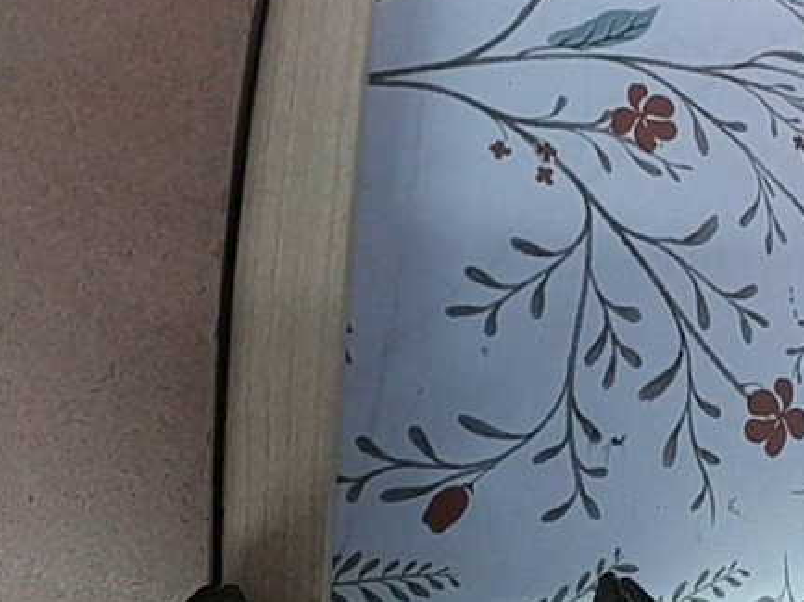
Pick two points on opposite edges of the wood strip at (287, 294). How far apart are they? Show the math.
Physical size ~ 1.9 cm
Opposite edges: (236, 290), (343, 299)
Size in the image = sqrt((343 - 236)**2 + (299 - 290)**2) = 107 px
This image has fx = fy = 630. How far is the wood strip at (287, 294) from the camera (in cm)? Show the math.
Distance = focal length * physical size / size in the image = 630 * 1.9 / 107 = 11.2 cm
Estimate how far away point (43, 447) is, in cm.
11.4
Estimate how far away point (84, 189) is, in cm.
11.6
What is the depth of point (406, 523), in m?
0.124
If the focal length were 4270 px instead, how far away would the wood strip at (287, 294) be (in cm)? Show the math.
Distance = focal length * physical size / size in the image = 4270 * 1.9 / 107 = 75.8 cm
